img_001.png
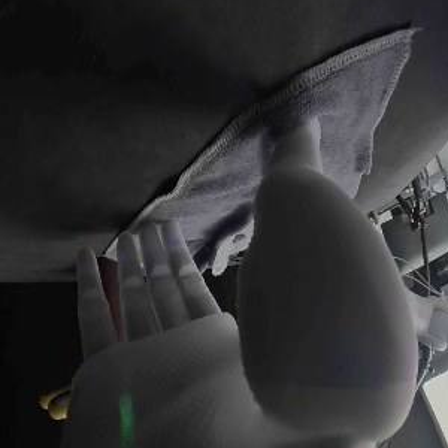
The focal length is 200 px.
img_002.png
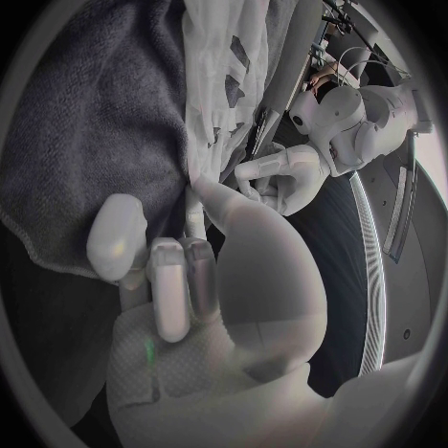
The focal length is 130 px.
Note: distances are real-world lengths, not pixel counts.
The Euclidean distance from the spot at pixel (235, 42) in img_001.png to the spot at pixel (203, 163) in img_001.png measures 6.3cm.
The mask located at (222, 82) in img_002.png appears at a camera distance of 9.0cm.
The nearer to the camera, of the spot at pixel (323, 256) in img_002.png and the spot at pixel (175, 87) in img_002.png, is the spot at pixel (175, 87) in img_002.png.
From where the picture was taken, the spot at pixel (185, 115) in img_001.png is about 9.0cm away.
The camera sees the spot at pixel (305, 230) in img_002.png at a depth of 97.1cm.
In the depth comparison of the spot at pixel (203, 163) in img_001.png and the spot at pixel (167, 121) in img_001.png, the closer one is the spot at pixel (167, 121) in img_001.png.
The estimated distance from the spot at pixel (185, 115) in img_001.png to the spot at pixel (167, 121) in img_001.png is 0.9cm.
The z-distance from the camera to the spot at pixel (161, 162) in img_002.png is 8.8cm.
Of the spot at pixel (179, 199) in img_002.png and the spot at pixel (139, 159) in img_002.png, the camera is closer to the spot at pixel (139, 159) in img_002.png.
